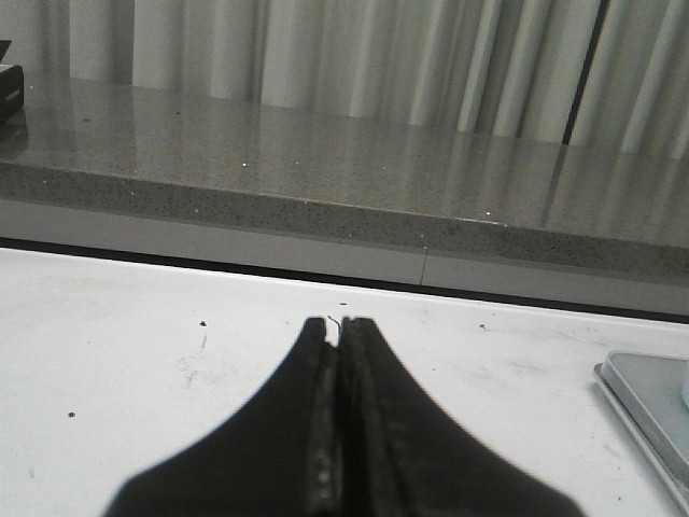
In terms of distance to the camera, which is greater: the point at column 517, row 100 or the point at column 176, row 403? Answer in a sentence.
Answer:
The point at column 517, row 100 is further away.
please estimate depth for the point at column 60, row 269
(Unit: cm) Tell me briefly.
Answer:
Maybe 55.0 centimeters.
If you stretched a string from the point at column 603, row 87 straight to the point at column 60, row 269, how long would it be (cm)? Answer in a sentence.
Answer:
It's about 109.2 centimeters.
